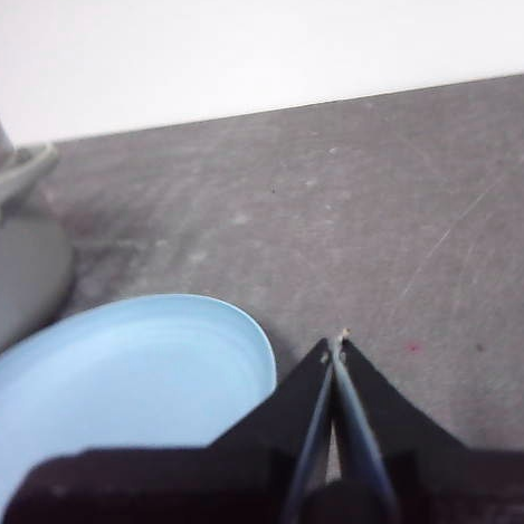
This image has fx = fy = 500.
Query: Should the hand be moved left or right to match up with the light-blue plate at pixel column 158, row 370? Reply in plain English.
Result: With respect to the fingers, the light-blue plate is located on the left.
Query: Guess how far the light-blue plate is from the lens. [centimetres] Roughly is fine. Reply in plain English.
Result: Relative to the camera, the light-blue plate sits at a depth of 32 cm.
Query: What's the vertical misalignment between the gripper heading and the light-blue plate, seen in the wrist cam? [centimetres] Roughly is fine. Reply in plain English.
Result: To line the gripper up with the light-blue plate in its own frame, it must move 11 cm down.
